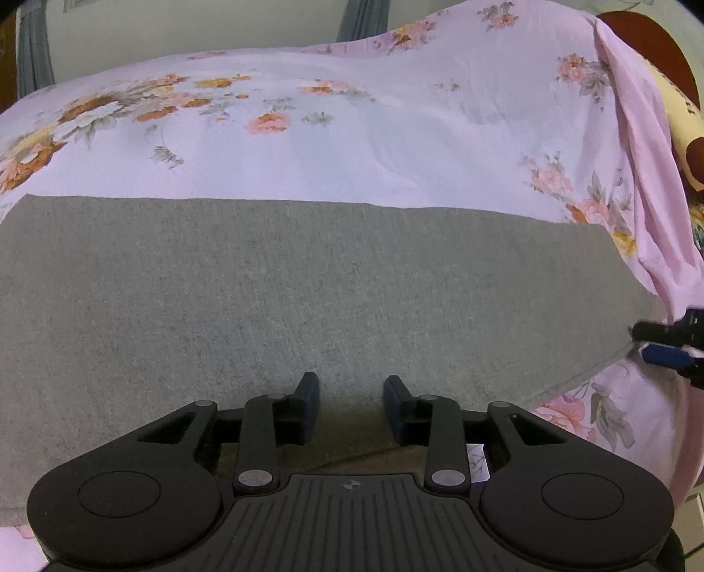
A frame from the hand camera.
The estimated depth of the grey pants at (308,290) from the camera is 191 mm.
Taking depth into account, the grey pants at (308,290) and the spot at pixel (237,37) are 1832 mm apart.
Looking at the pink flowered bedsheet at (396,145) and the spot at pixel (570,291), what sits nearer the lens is the spot at pixel (570,291).
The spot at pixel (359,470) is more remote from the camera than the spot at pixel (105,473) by 80 mm.
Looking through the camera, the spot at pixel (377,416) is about 148 mm away.
